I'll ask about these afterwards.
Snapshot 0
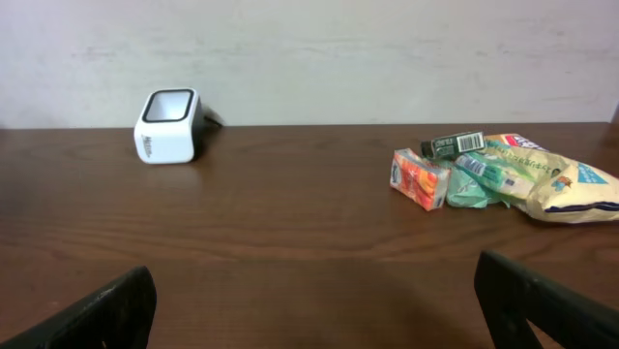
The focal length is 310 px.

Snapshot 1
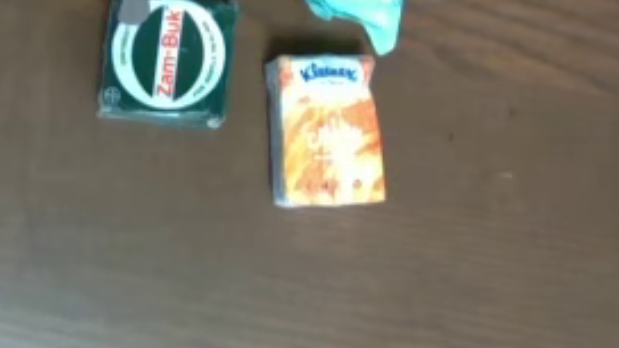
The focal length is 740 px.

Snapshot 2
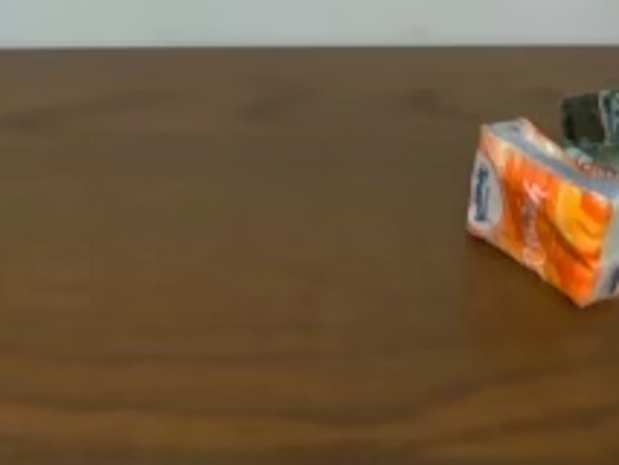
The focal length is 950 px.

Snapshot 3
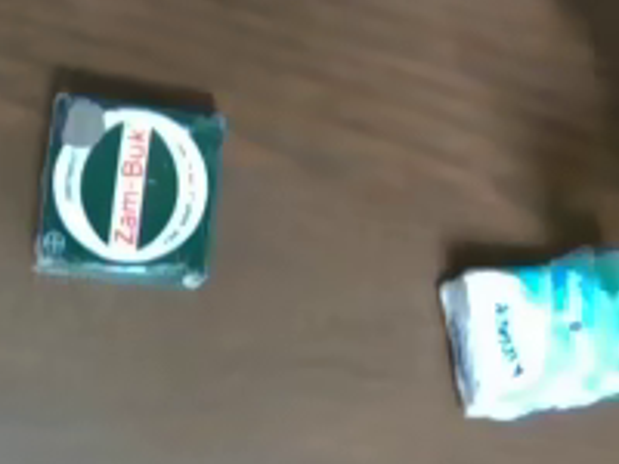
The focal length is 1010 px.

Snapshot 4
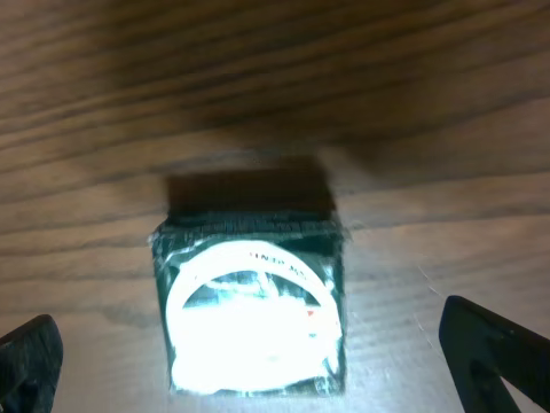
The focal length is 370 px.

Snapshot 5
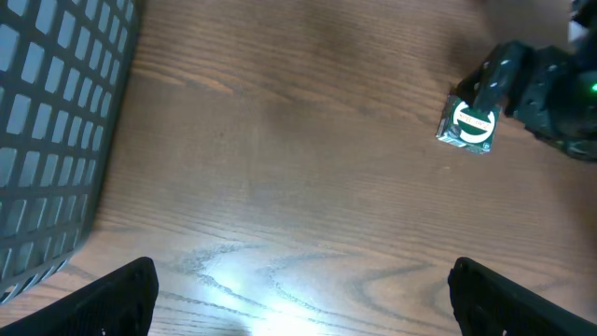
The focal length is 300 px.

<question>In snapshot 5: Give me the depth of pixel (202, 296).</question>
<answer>The estimated depth of pixel (202, 296) from the camera is 14.4 inches.</answer>
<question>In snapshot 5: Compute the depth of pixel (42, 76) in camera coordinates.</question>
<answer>Pixel (42, 76) is at a depth of 8.4 inches.</answer>
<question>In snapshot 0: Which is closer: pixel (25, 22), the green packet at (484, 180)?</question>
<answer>Of pixel (25, 22) and the green packet at (484, 180), the camera is closer to the green packet at (484, 180).</answer>
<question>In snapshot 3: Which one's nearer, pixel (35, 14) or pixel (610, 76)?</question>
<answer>In the depth comparison of pixel (35, 14) and pixel (610, 76), the closer one is pixel (35, 14).</answer>
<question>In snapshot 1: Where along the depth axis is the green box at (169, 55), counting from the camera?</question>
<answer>The green box at (169, 55) appears at a camera distance of 14.0 inches.</answer>
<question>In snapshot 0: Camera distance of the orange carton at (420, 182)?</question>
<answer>The estimated depth of the orange carton at (420, 182) from the camera is 14.5 inches.</answer>
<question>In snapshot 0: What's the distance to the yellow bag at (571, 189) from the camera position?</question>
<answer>Along the camera's viewing axis, the yellow bag at (571, 189) is 12.0 inches out.</answer>
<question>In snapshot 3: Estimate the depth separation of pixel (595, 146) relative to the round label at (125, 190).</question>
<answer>Relative to the round label at (125, 190), pixel (595, 146) is further back by 3.3 inches.</answer>
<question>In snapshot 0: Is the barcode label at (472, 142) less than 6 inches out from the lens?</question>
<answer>No</answer>
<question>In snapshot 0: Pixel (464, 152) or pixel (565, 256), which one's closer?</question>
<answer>Between pixel (565, 256) and pixel (464, 152), the one closer to the camera is pixel (565, 256).</answer>
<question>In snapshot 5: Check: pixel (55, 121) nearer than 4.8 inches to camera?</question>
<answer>No</answer>
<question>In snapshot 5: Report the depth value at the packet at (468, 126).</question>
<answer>The distance between the lens and the packet at (468, 126) is 15.0 inches.</answer>
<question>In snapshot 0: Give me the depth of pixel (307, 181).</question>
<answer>Measured from the camera, pixel (307, 181) is 17.7 inches away.</answer>
